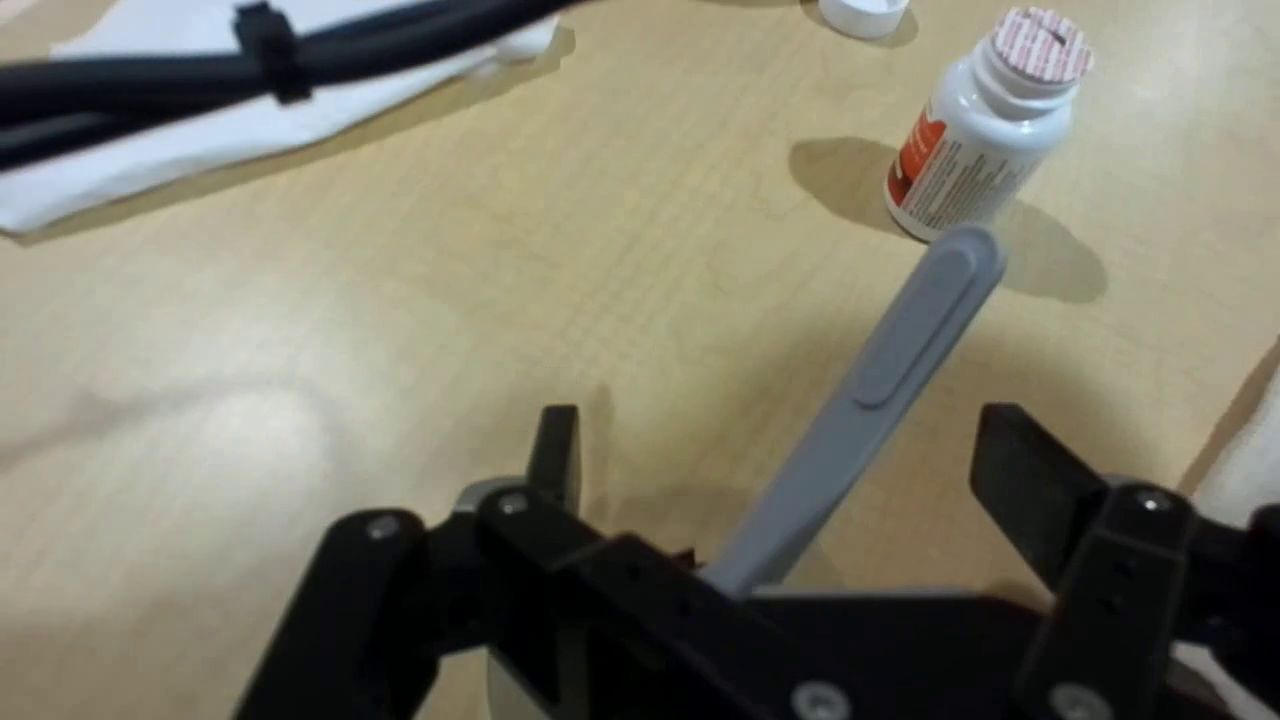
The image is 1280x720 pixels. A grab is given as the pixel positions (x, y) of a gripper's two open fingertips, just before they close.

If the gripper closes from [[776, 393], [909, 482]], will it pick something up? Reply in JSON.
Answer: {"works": true}

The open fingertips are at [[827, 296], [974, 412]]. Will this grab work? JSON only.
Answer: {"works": true}

